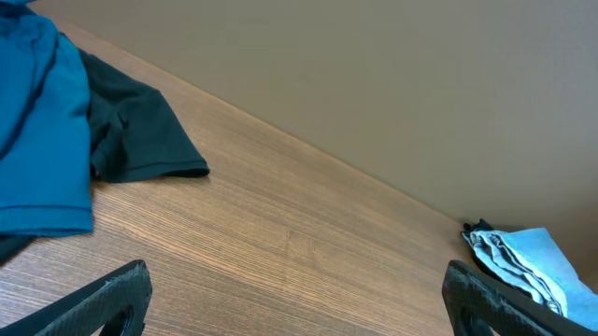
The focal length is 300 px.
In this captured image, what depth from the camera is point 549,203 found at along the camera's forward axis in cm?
69.6

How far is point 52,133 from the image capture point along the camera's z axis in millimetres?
275

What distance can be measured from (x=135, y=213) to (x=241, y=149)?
0.217m

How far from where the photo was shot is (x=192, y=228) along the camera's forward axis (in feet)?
1.027

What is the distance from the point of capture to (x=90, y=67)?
1.367 ft

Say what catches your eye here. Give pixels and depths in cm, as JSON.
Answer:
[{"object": "blue shirt", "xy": [37, 132], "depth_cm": 27.4}]

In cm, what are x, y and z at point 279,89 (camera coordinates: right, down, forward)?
(-3.8, -15.3, 58.1)

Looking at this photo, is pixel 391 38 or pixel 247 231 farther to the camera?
pixel 391 38

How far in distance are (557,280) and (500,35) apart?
1.432 ft

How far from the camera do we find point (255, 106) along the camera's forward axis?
0.602 m

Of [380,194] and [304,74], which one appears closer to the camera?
[304,74]

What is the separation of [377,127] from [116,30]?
51.8 cm

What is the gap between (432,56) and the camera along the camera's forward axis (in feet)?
1.750

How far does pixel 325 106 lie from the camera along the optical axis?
1.952 feet

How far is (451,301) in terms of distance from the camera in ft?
0.300

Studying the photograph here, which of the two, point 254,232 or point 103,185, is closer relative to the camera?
point 103,185

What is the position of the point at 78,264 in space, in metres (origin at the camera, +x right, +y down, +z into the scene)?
(-0.169, 0.073, 0.229)

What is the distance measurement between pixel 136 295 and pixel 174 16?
0.552m
